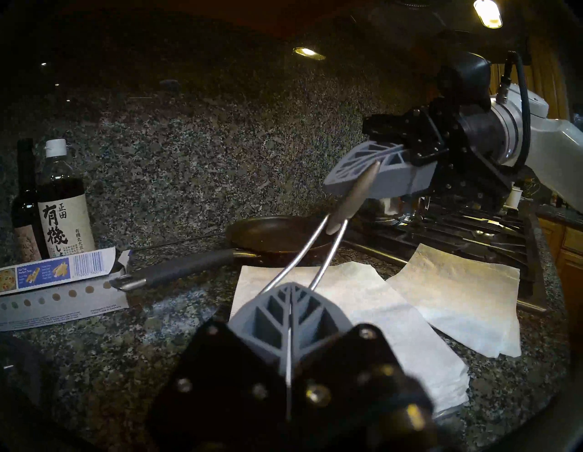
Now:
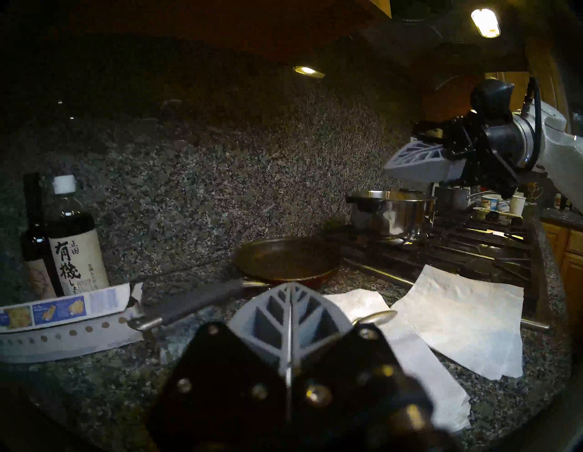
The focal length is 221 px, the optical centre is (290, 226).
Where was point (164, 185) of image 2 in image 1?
[157, 155]
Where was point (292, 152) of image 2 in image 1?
[289, 129]
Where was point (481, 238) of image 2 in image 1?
[477, 224]
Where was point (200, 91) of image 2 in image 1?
[197, 62]
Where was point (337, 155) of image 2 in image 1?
[335, 135]
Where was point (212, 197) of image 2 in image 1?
[205, 170]
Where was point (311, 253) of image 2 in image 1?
[304, 231]
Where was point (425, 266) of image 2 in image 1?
[420, 245]
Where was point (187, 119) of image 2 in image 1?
[182, 89]
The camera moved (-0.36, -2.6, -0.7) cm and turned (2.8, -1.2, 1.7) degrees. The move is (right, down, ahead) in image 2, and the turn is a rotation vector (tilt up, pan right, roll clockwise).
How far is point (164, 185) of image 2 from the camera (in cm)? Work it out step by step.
Same point in image 1: (157, 155)
Lens distortion: too large to triangulate
Depth ≈ 39.8 cm
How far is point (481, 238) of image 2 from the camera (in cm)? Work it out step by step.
Same point in image 1: (477, 224)
Lens distortion: too large to triangulate
Depth ≈ 56.4 cm
